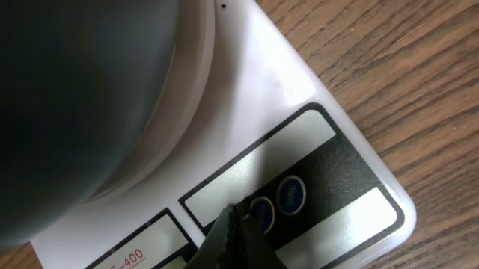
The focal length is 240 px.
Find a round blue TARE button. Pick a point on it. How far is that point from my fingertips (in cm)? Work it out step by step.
Where the fingertips would meet: at (237, 220), depth ≈ 9.5 cm
Round blue TARE button: at (292, 190), depth ≈ 9.3 cm
Ahead = object depth − fingertip depth = 9.3 − 9.5 = -0.2 cm
Right of the fingertips ≈ 2.1 cm
Down from the fingertips ≈ -1.3 cm
Total distance = √(ahead² + right² + down²) = √((-0.2)² + 2.1² + (-1.3)²) = 2.5 cm
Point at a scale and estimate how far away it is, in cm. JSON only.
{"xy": [272, 134], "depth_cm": 9.3}
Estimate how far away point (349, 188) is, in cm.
8.9
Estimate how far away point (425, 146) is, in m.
0.099
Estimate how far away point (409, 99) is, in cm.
10.1
